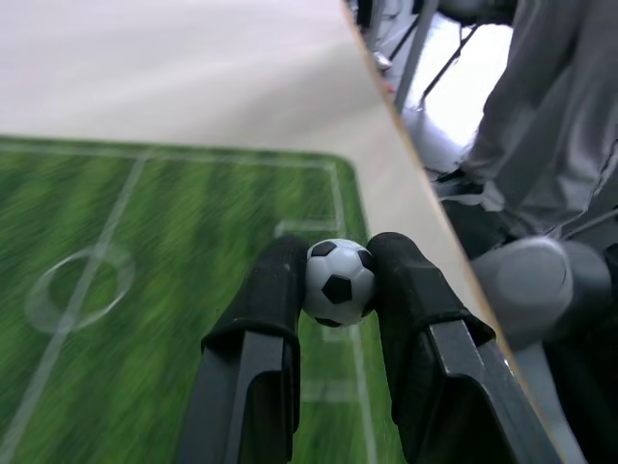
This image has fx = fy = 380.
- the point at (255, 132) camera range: 22.9 cm
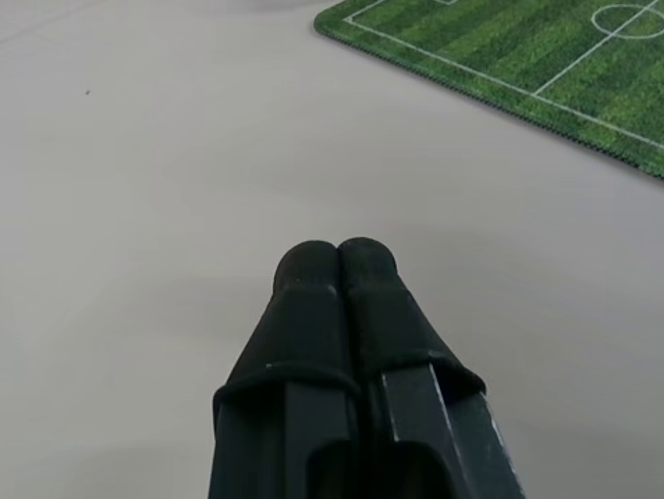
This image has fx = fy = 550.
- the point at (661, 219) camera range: 17.3 cm
